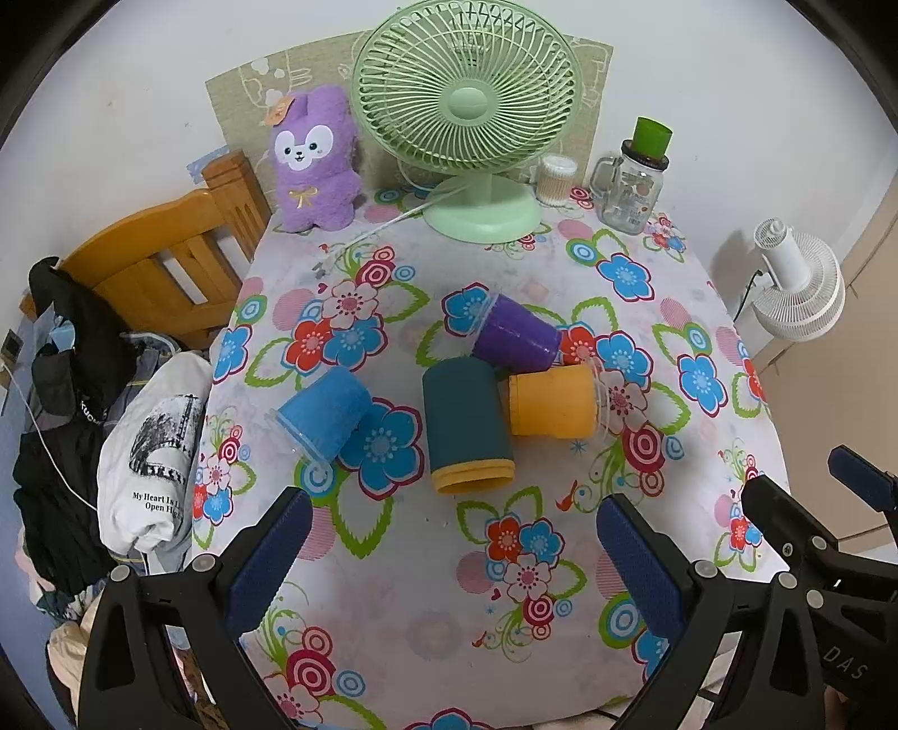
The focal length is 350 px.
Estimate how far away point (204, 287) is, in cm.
58.6
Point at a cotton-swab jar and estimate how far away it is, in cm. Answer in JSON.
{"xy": [556, 170], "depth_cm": 42.2}
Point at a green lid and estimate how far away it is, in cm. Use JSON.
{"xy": [650, 138], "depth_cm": 31.1}
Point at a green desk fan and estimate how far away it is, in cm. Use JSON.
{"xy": [472, 107], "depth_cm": 22.8}
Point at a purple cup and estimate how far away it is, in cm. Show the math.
Location: (516, 341)
Edges: (482, 322), (554, 360)
Span in pixels = sqrt((554 - 482)^2 + (360 - 322)^2) = 81 px
Real span ≈ 7.3 cm
Depth = focal length * real span / span in pixels = 350 * 7.3 / 81 = 31.5 cm
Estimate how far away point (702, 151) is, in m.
0.404
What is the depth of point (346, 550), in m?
0.273
